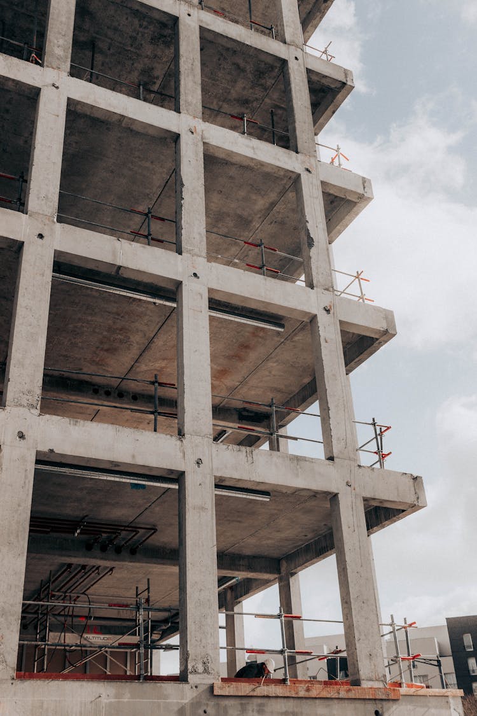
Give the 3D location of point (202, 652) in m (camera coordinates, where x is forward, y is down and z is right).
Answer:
(10.67, 4.40, -0.54)

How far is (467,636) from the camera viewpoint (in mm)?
56844

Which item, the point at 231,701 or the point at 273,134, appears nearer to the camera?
the point at 231,701

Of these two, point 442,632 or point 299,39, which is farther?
point 442,632

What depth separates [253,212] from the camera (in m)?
17.8

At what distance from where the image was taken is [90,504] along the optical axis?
49.9ft

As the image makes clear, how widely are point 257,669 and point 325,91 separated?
46.0 feet

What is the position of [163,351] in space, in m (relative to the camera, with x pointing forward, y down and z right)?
(17.91, -0.16, -1.87)

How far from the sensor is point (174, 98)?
16938mm

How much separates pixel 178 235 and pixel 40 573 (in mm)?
10501

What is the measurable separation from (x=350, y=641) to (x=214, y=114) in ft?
42.3

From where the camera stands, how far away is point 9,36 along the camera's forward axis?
16.1 m

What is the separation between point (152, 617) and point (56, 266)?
14.4m

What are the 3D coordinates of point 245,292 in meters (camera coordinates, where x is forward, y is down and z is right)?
(14.34, -1.32, 0.15)

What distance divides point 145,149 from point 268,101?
13.9 feet

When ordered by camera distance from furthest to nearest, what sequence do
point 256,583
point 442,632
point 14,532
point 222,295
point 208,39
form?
point 442,632
point 256,583
point 208,39
point 222,295
point 14,532

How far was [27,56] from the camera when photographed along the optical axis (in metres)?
16.6

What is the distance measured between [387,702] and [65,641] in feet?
43.1

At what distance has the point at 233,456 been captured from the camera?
1253 centimetres

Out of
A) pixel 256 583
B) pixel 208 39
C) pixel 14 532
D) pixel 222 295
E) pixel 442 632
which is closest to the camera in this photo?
pixel 14 532

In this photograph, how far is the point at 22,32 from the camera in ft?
52.6

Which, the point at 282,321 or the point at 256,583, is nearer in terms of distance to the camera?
the point at 282,321

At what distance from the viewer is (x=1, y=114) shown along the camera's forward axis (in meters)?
14.9
